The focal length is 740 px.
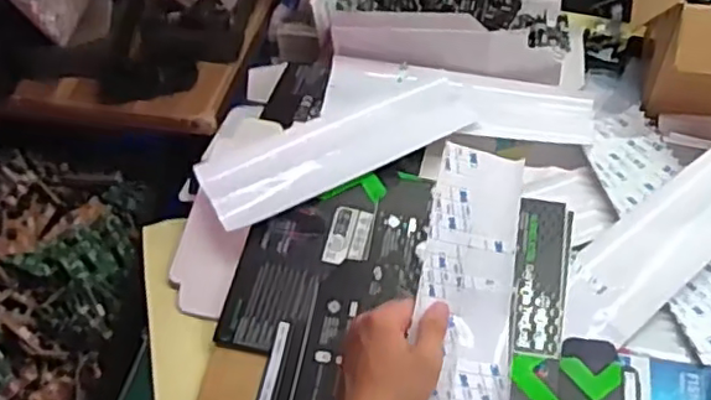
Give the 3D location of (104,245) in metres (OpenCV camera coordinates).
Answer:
(-0.288, 0.054, 0.882)

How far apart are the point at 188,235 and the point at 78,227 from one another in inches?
9.02

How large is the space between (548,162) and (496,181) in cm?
15.4

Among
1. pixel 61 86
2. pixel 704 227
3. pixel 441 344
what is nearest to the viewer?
pixel 441 344

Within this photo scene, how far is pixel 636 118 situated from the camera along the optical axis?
0.798 metres

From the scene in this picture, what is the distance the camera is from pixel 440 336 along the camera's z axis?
59.8 cm

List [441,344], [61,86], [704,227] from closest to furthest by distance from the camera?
[441,344] → [704,227] → [61,86]

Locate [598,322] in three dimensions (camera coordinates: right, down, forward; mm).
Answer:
(220, 110, 646)

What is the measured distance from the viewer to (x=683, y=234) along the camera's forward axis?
67.4 centimetres

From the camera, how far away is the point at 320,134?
0.760 meters

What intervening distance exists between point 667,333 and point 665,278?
0.053m

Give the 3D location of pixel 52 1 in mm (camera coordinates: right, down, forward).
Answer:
(-357, -235, 920)

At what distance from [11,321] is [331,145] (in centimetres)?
38.4

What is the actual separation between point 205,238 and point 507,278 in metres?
0.295

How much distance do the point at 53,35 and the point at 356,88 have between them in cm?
39.1

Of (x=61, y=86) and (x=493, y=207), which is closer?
(x=493, y=207)

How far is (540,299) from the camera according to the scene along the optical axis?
0.660 m

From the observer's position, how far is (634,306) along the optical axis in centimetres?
64.9

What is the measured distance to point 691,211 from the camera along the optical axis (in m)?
0.686

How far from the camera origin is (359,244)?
0.701m

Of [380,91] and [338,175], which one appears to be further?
[380,91]

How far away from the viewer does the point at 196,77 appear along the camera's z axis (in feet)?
3.000
